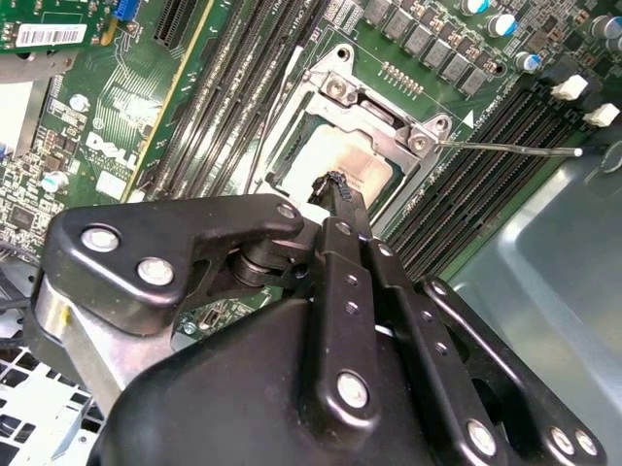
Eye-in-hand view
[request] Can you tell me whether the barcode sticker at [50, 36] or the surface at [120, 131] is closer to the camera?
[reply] the barcode sticker at [50, 36]
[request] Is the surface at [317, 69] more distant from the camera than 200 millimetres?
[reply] no
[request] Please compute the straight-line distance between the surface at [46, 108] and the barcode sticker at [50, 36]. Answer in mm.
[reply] 72 millimetres
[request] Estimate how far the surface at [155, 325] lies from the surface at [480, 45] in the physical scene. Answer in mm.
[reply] 171 millimetres
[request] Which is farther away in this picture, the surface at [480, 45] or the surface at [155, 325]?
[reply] the surface at [480, 45]
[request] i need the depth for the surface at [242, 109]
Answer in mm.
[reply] 178 millimetres
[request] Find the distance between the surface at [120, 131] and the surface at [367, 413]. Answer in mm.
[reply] 179 millimetres
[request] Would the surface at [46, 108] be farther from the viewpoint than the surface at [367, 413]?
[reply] yes
